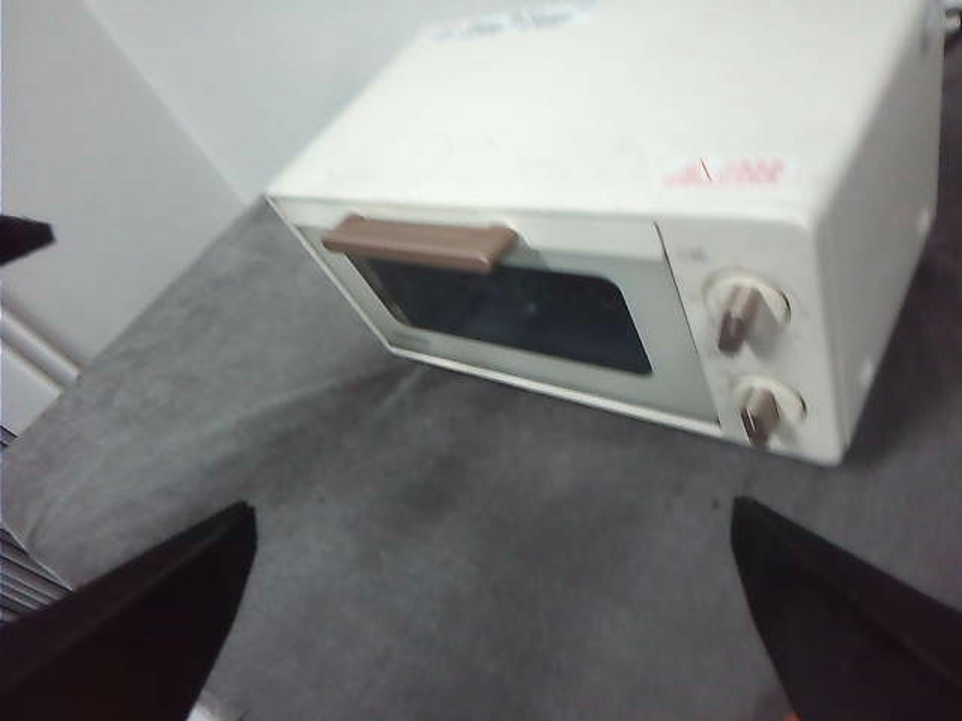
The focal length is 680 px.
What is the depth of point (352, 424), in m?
0.59
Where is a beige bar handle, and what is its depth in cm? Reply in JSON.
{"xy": [442, 247], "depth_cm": 36.2}
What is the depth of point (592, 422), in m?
0.49
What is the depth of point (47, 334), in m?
1.45
